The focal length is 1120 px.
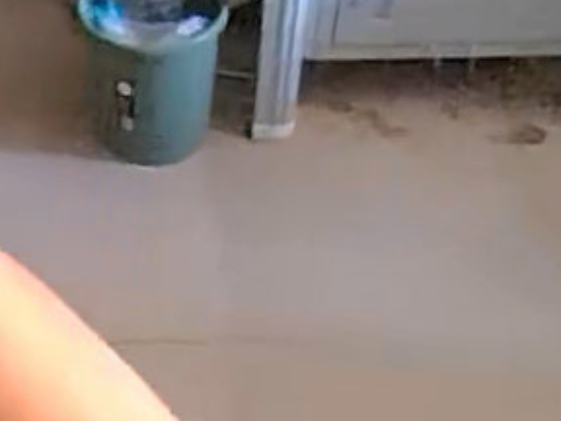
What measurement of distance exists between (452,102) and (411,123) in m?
0.12

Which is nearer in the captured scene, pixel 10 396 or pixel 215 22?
pixel 10 396

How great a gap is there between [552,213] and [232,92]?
59.7cm

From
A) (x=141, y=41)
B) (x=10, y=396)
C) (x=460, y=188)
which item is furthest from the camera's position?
(x=460, y=188)

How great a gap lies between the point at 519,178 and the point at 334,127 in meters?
0.32

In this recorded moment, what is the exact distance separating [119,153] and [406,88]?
0.53 metres

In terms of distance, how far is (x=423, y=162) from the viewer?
193.6 cm

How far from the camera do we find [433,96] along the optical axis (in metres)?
2.02

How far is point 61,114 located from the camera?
1.93 metres

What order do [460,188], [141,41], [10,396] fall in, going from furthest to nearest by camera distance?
[460,188], [141,41], [10,396]

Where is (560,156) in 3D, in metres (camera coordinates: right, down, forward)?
(0.467, -0.088, 1.941)

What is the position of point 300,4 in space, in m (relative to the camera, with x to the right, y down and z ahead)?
(0.032, -0.340, 1.893)

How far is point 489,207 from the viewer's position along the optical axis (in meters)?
1.91

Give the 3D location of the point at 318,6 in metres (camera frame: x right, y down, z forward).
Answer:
(0.060, -0.332, 1.868)

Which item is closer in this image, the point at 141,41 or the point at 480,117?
the point at 141,41

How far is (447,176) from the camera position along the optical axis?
192.8 centimetres

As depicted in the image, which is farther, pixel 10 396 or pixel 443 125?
pixel 443 125

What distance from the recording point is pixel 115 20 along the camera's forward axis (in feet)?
5.63

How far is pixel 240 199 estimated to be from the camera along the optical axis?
1921mm

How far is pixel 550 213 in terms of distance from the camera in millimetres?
1899

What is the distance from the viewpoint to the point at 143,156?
1906 millimetres

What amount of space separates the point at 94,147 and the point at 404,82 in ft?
1.87

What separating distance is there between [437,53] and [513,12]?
135 millimetres
